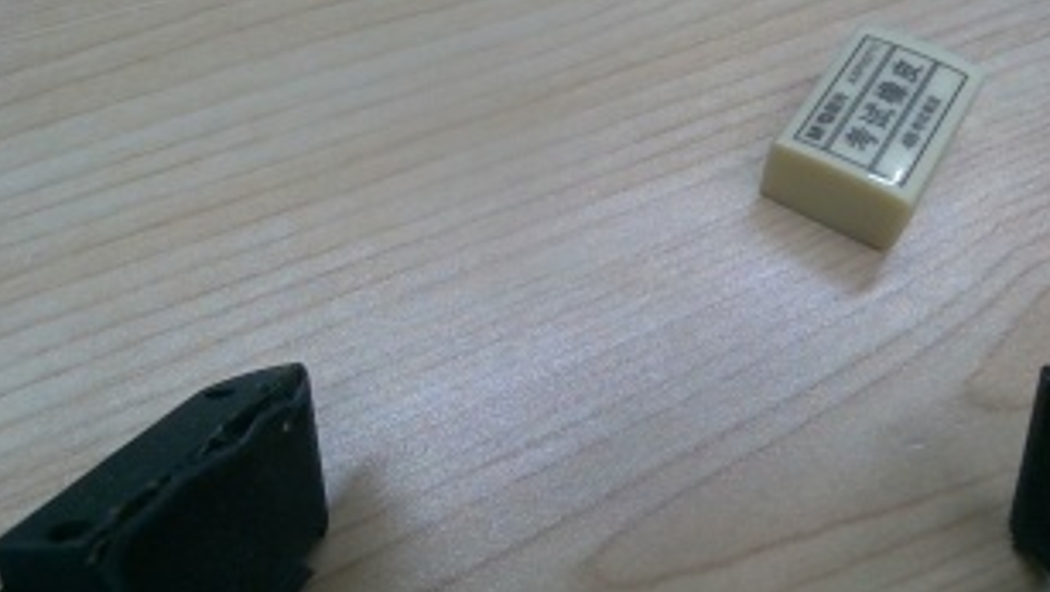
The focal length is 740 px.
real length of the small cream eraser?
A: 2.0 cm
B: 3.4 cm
B

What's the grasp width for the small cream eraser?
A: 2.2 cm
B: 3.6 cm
A

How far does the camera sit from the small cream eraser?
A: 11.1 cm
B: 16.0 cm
A

